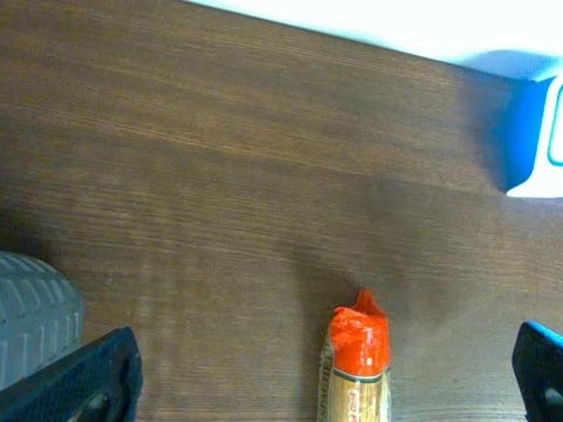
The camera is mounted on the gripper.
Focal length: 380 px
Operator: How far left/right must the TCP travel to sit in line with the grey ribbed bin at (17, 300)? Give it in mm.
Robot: left: 192
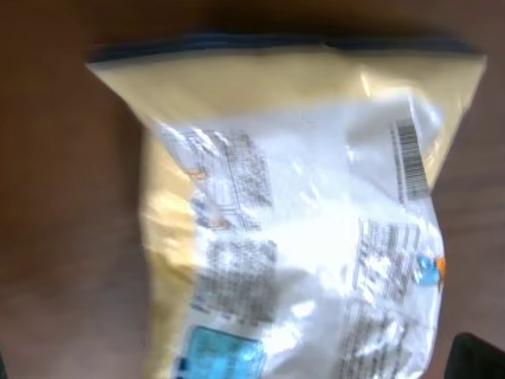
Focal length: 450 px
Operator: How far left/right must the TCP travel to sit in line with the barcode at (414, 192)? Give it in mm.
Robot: right: 66
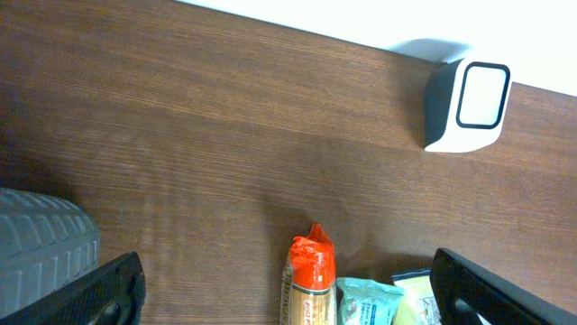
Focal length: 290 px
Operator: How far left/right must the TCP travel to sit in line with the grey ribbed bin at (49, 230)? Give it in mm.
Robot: left: 192
